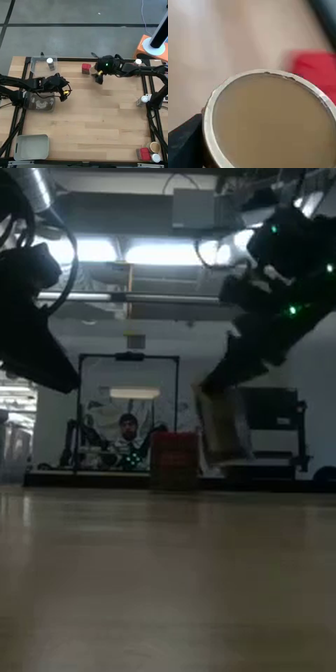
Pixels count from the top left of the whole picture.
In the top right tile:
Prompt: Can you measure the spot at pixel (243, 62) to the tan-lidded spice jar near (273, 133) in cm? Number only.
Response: 20.1

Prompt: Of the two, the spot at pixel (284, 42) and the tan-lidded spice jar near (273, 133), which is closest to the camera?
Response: tan-lidded spice jar near (273, 133)

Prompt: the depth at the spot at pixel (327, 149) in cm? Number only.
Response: 8.4

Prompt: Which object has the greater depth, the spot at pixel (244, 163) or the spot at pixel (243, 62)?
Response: spot at pixel (243, 62)

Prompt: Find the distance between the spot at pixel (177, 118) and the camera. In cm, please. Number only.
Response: 23.2

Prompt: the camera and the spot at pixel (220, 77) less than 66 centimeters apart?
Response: Yes.

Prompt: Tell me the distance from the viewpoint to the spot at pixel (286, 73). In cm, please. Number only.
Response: 10.4

